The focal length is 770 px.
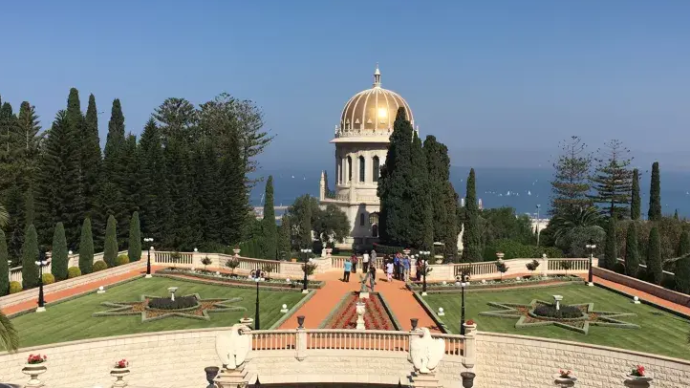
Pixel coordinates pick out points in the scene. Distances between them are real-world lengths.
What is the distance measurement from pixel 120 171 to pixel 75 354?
2667 centimetres

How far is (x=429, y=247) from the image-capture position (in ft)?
176

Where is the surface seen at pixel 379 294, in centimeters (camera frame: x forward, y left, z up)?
(3701, -167, -484)

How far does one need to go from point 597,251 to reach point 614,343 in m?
28.8

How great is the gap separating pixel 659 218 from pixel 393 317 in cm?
3706

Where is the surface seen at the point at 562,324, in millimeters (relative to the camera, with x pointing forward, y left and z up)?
(30569, -8610, -5170)

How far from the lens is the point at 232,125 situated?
238 ft

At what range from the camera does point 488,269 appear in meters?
44.3

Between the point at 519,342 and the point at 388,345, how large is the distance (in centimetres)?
441

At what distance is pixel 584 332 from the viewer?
96.0 feet

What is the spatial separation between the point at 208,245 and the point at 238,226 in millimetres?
4463

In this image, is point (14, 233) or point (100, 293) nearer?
point (100, 293)

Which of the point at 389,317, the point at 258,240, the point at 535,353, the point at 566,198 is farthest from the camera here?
the point at 566,198

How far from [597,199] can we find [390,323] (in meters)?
49.6

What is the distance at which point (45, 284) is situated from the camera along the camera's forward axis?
36.7 m

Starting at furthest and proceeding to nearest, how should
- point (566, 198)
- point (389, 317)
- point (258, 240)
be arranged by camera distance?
point (566, 198) > point (258, 240) > point (389, 317)

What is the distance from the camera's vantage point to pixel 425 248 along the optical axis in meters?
53.6

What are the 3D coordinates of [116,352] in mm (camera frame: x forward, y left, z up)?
(25181, 7507, -5188)

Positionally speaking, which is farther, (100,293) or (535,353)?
(100,293)

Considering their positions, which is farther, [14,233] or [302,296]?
[14,233]

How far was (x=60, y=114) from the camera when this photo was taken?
4821 centimetres

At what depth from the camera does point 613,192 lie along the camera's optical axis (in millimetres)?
74089

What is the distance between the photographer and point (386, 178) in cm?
5769
